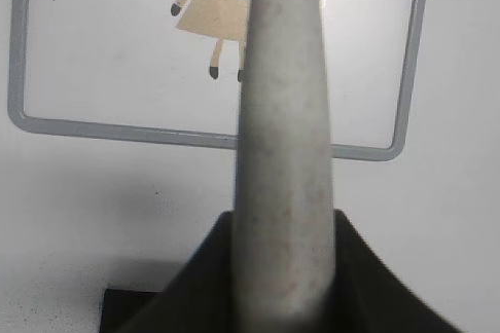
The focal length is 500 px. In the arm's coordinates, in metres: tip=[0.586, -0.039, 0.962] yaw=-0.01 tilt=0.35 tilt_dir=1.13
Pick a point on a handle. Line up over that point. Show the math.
Handle: pixel (281, 145)
Going straight down, the gripper lands at: (283, 252)
Error right in the picture ≈ -0.005 m
Error up in the picture ≈ 0.029 m
Picture right, in the arm's axes = (cos(yaw), sin(yaw)) = (cos(-0.01), sin(-0.01)) = (1.000, -0.010)
Picture up, in the arm's axes = (-sin(yaw), cos(yaw)) = (0.010, 1.000)
Move = error right × picture right + error up × picture up = -0.005 × (1.000, -0.010) + 0.029 × (0.010, 1.000) = (-0.005, 0.029) m
New position = tip + move = (0.586, -0.039) + (-0.005, 0.029) = (0.581, -0.010) m
Distance to move = √((-0.005)² + 0.029²) = 0.029 m
Lined up already (within 0.02 m)? 0.029 ≥ 0.02, so no
